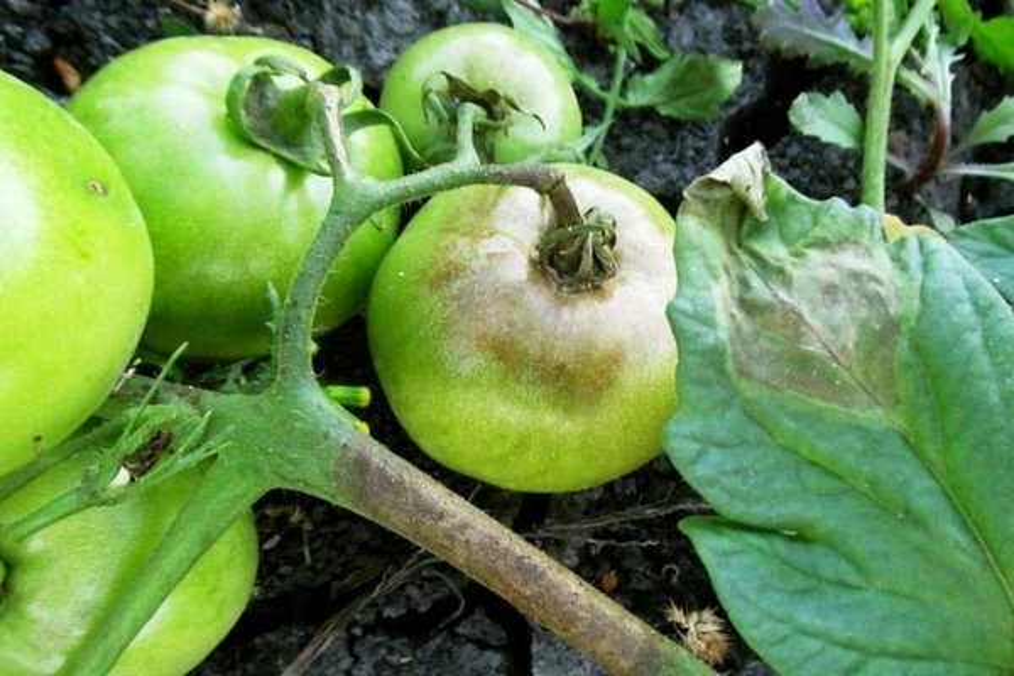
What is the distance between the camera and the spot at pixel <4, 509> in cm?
35.1 centimetres.
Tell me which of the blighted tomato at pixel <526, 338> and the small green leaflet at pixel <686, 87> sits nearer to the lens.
The blighted tomato.
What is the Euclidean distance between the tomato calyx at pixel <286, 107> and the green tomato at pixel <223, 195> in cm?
2.1 centimetres.
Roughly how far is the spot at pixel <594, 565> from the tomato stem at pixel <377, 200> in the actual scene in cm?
14.0 centimetres.
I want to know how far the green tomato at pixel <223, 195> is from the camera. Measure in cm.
35.6 centimetres.
